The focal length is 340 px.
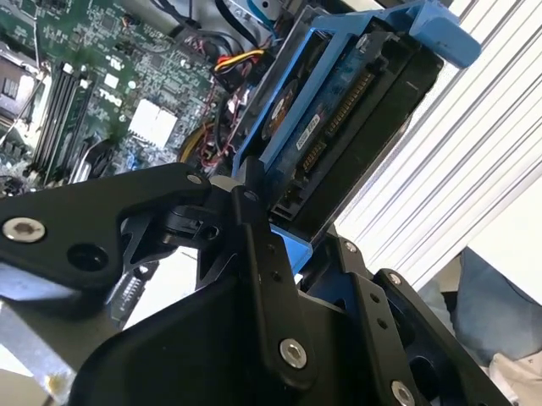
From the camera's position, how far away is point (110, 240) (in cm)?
7.0

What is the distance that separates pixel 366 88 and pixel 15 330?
0.351ft

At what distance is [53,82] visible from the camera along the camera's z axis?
371 millimetres

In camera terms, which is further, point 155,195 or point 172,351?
point 155,195

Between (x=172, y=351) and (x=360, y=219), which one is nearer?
(x=172, y=351)

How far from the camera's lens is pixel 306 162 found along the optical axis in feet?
0.388

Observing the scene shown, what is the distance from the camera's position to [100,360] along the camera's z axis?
54 millimetres

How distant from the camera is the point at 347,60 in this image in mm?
117

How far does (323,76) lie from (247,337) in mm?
100

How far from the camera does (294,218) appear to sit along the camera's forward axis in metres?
0.124

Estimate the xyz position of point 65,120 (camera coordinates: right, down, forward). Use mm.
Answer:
(-227, -91, 367)

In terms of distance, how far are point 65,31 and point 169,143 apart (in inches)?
6.13

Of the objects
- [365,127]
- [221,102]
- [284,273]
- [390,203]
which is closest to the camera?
[284,273]

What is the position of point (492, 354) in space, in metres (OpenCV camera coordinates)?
(0.547, 0.376, 0.816)

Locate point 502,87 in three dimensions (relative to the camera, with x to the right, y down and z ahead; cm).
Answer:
(26.8, -13.3, 38.3)

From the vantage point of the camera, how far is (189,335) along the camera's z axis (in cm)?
6.6

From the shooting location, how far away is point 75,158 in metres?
0.410

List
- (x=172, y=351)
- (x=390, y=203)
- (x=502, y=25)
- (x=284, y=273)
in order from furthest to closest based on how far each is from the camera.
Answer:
(x=390, y=203)
(x=502, y=25)
(x=284, y=273)
(x=172, y=351)

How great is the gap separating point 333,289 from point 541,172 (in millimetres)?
464

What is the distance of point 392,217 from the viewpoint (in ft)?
1.520

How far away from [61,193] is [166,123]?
0.333 metres

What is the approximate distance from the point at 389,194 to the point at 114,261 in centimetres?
42.7
